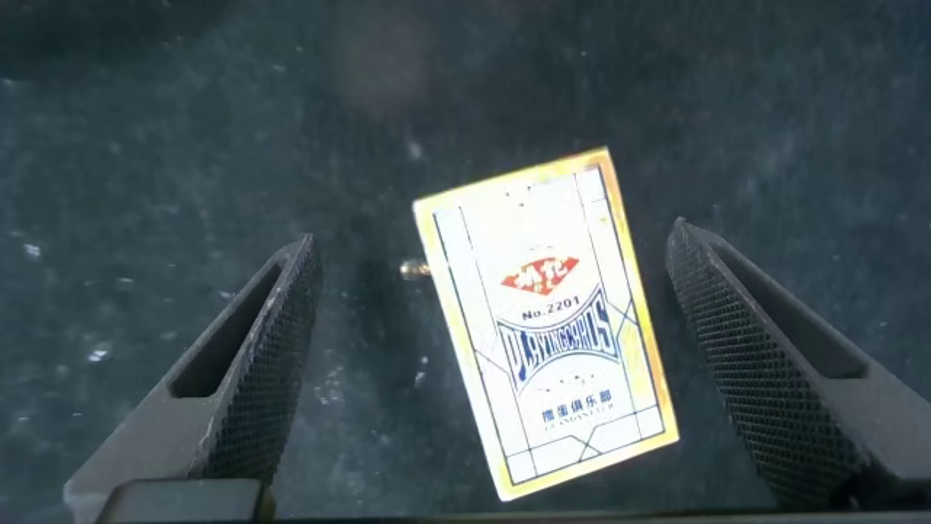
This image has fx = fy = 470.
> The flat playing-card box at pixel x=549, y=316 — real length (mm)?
96 millimetres
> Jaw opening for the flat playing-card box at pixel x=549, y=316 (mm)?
61 millimetres
